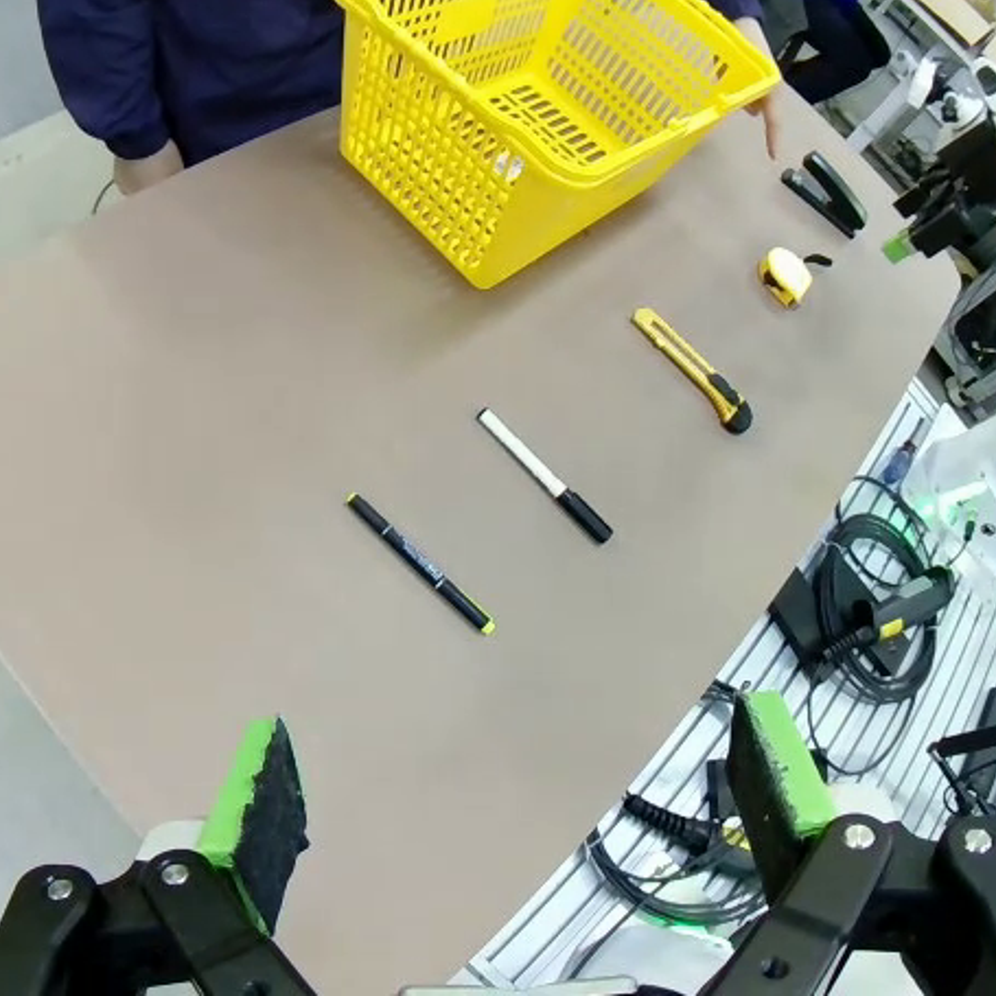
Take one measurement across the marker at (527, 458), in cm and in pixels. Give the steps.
Actual span ≈ 13.7 cm
Edges: (481, 412), (607, 539)
Apparent span = sqrt((607 - 481)^2 + (539 - 412)^2) = 179 px
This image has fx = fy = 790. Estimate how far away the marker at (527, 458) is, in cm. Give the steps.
Depth = focal length * actual span / apparent span = 790 * 13.7 / 179 = 60.5 cm
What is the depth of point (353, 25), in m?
0.51
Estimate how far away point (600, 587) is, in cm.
58.3
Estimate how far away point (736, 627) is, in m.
0.61
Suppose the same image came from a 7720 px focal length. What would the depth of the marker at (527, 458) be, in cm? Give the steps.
Depth = focal length * actual span / apparent span = 7720 * 13.7 / 179 = 590.9 cm
